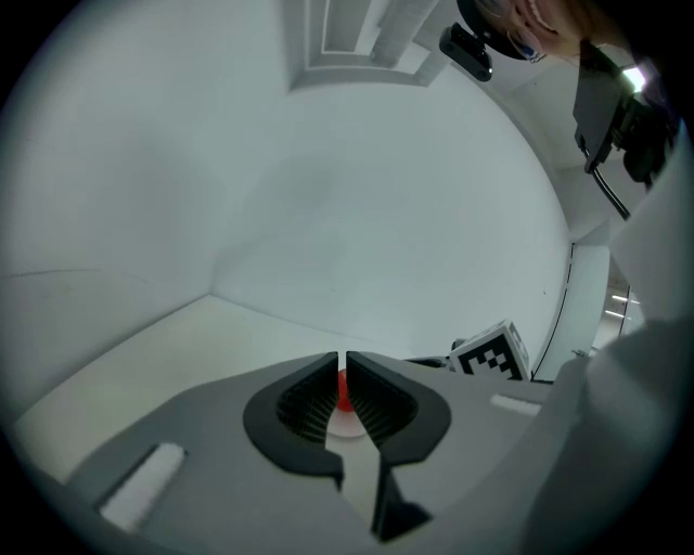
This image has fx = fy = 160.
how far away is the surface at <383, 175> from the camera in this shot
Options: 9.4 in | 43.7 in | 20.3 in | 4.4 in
20.3 in
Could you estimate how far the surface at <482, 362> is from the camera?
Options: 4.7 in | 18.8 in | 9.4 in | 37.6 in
4.7 in
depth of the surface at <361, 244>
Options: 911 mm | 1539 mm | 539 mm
539 mm
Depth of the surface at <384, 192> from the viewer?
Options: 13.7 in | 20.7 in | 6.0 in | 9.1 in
20.7 in
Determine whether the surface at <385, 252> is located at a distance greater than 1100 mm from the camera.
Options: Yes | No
No
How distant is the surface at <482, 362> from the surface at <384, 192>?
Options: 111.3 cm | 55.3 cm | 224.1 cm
55.3 cm
